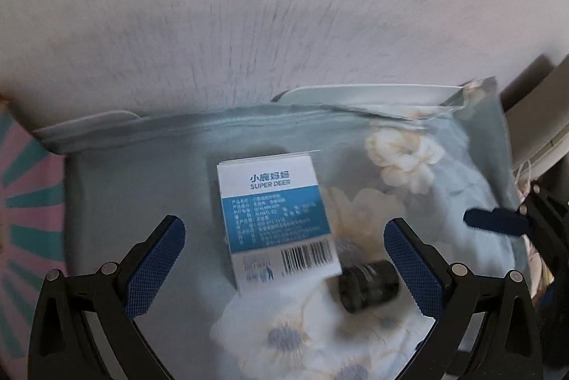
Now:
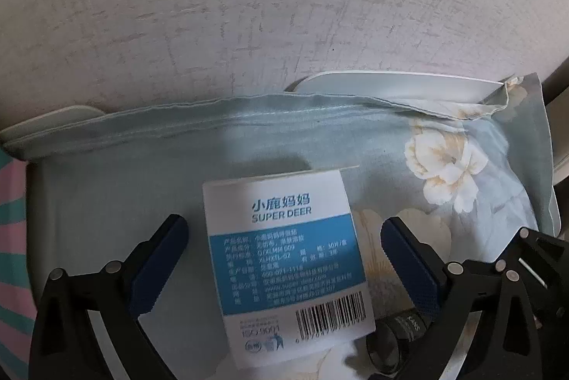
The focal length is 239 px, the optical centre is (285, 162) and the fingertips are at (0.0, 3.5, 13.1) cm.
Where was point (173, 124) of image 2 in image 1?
[191, 125]
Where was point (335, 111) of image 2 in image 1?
[310, 115]
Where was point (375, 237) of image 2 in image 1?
[341, 207]
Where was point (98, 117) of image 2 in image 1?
[133, 120]
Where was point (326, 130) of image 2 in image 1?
[303, 129]
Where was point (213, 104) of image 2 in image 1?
[221, 112]
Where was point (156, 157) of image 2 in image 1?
[177, 150]
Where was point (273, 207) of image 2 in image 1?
[264, 179]
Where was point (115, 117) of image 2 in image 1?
[146, 120]
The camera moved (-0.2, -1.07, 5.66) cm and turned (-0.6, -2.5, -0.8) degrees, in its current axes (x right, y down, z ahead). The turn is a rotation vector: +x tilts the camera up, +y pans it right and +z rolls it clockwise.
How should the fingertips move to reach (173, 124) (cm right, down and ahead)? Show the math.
Match in image 1: (191, 125)
Lens distortion: too large to triangulate
Estimated depth ≈ 14.0 cm
Right of the camera ≈ -7.2 cm
Down from the camera ≈ -2.4 cm
Offset = (right, down, depth) - fingertips = (-7.2, -2.4, 14.0) - (0.0, 3.5, 13.1) = (-7.2, -5.9, 0.9) cm
Is that point where the fingertips would close? no
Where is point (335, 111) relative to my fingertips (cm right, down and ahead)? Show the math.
Match in image 1: (310, 115)
Lens distortion: too large to triangulate
Estimated depth ≈ 16.4 cm
Right of the camera = (x - centre x) * depth / focal length = (335 - 285) * 16.4 / 239 = 3.4 cm
Down from the camera = (y - centre y) * depth / focal length = (111 - 162) * 16.4 / 239 = -3.5 cm
Offset = (right, down, depth) - fingertips = (3.4, -3.5, 16.4) - (0.0, 3.5, 13.1) = (3.4, -7.0, 3.3) cm
Is that point where the fingertips would close? no
